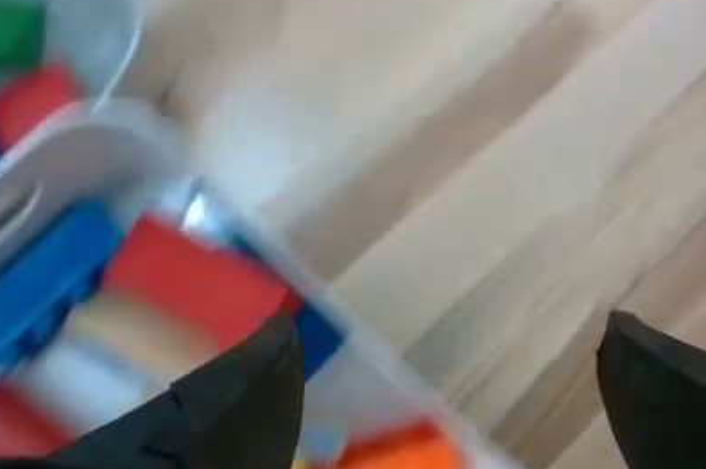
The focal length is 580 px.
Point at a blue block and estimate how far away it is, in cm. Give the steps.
Position in the image: (2, 326)
Edges: (9, 263), (61, 322)
Apparent size = √((61 - 9)² + (322 - 263)²) = 79 px
Actual size ≈ 2.5 cm
Depth = focal length × actual size / apparent size = 580 × 2.5 / 79 = 18.4 cm
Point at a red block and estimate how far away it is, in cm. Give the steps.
Position in the image: (208, 285)
Edges: (185, 322), (224, 250)
Apparent size = √((224 - 185)² + (322 - 250)²) = 82 px
Actual size ≈ 2.8 cm
Depth = focal length × actual size / apparent size = 580 × 2.8 / 82 = 19.8 cm
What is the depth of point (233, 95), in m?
0.242
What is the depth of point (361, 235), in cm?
25.2
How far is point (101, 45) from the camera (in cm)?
22.9
